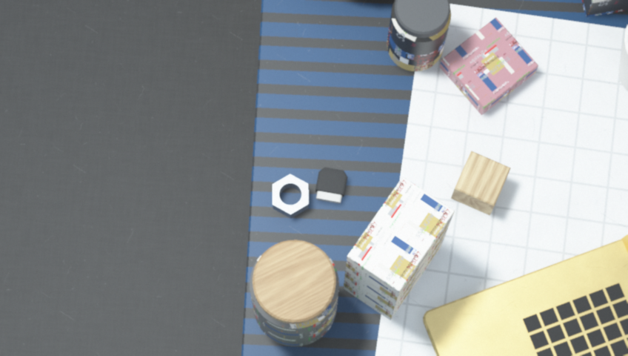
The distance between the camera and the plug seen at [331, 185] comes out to 1.71 metres.
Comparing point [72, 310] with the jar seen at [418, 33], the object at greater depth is point [72, 310].
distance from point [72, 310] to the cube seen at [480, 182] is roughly 0.84 metres
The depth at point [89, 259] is 2.33 metres.
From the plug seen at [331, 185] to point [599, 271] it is 0.30 metres.
